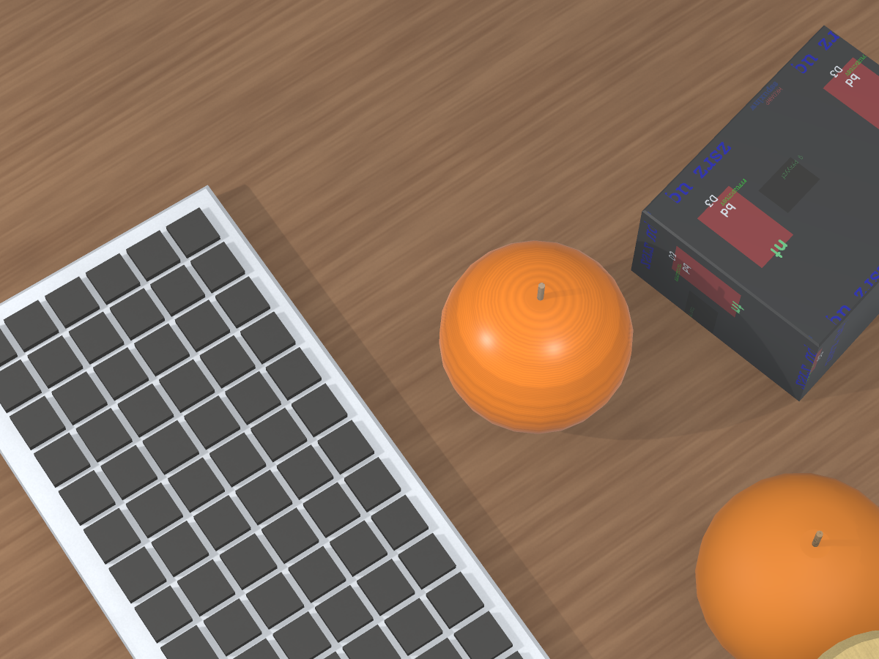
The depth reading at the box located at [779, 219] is 95 cm.
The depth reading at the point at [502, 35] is 105 cm.
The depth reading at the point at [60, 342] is 96 cm.
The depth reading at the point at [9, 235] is 100 cm.
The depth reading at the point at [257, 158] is 102 cm.
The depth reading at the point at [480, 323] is 92 cm.
